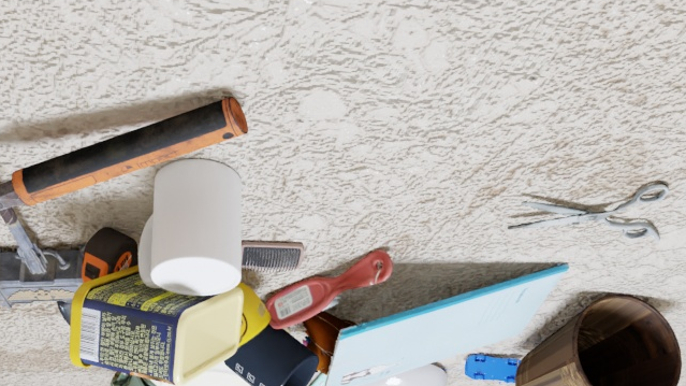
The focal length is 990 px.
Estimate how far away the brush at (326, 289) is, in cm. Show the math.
Edge pixels: (269, 314), (393, 262)
Real size across the line of sight ≈ 13.8 cm
Apparent size = √((393 − 269)² + (314 − 262)²) = 134 px
Depth = focal length × real size / apparent size = 990 × 13.8 / 134 = 102.0 cm
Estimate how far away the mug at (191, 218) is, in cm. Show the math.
Edge pixels: (191, 158), (191, 295)
Real size across the line of sight ≈ 11.6 cm
Apparent size = 295 − 158 = 137 px
Depth = focal length × real size / apparent size = 990 × 11.6 / 137 = 83.8 cm
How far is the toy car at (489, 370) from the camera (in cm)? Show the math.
Edge pixels: (464, 364), (517, 371)
Real size across the line of sight ≈ 6.8 cm
Apparent size = √((517 − 464)² + (371 − 364)²) = 53 px
Depth = focal length × real size / apparent size = 990 × 6.8 / 53 = 127.0 cm
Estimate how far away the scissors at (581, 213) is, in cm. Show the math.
Edge pixels: (508, 227), (659, 232)
Real size across the line of sight ≈ 14.0 cm
Apparent size = √((659 − 508)² + (232 − 227)²) = 151 px
Depth = focal length × real size / apparent size = 990 × 14.0 / 151 = 91.8 cm
